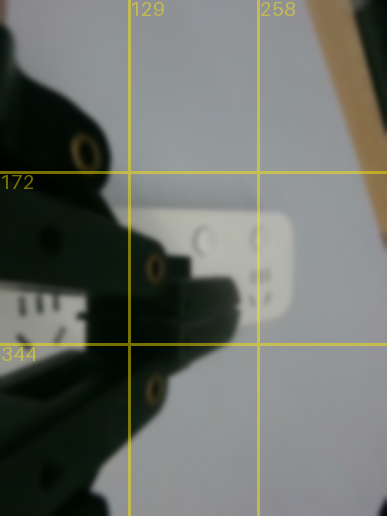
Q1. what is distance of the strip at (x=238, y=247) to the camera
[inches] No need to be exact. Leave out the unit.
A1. 8

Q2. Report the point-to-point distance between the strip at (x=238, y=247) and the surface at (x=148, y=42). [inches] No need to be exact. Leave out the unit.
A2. 5

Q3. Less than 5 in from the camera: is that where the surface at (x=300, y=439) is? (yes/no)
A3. No

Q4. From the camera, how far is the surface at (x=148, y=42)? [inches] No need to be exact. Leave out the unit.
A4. 8

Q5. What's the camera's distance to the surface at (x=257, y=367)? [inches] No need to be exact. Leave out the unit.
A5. 10

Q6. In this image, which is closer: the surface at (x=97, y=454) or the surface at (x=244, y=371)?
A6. surface at (x=97, y=454)

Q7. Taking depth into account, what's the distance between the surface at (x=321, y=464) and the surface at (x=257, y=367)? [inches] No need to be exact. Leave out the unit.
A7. 6

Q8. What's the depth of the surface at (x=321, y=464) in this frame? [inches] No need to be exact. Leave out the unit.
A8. 13

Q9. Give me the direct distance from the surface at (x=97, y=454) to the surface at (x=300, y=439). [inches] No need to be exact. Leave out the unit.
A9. 12

